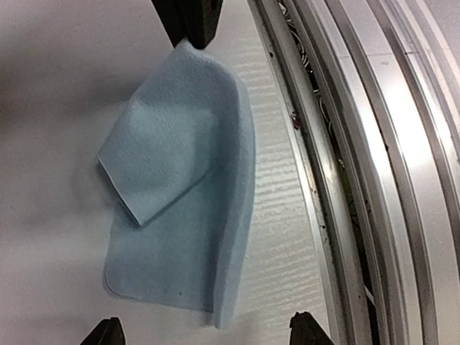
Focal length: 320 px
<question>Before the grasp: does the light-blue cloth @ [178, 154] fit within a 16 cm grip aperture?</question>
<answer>Yes</answer>
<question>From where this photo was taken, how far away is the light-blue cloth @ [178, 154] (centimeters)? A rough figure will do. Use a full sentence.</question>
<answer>The light-blue cloth @ [178, 154] lies at roughly 14 cm from the camera.</answer>
